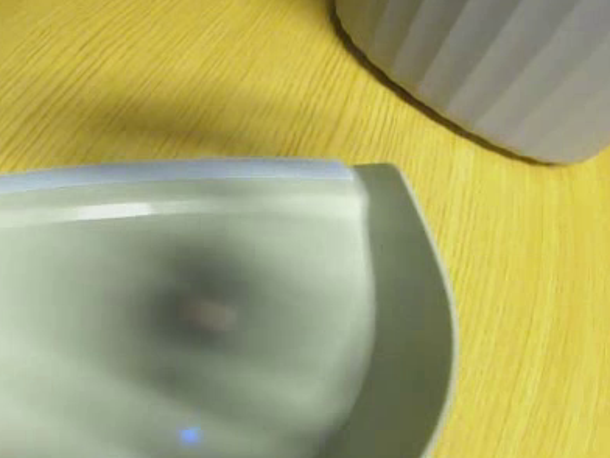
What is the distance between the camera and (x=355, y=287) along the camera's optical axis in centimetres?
18.0

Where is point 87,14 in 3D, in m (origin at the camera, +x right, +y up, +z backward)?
(-0.112, 0.156, -0.260)

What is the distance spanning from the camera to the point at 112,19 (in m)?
0.26

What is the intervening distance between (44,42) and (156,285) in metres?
0.19

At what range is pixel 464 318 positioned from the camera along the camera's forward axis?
20.4 cm

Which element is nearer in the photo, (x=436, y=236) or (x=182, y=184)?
(x=182, y=184)

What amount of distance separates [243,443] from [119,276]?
7.6 cm

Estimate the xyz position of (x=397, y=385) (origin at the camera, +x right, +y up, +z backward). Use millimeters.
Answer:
(32, -54, -152)

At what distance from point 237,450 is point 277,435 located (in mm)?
14

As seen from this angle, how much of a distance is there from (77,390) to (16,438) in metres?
0.03

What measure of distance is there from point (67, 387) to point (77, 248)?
5.5 centimetres

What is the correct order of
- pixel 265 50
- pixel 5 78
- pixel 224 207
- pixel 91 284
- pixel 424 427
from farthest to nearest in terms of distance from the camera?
pixel 265 50, pixel 5 78, pixel 224 207, pixel 91 284, pixel 424 427

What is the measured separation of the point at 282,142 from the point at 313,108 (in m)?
0.03

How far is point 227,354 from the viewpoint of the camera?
6.19 inches

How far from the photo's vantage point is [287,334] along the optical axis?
6.52 inches

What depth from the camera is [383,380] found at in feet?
0.52

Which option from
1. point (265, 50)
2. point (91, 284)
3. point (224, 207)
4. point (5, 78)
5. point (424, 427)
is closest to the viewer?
point (424, 427)

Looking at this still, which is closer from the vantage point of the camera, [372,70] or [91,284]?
[91,284]

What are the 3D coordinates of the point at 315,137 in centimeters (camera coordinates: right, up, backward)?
(0.7, 4.9, -23.6)

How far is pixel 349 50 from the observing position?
0.28m

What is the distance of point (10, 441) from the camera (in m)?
0.12

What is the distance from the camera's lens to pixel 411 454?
0.413ft

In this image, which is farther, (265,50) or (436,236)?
(265,50)
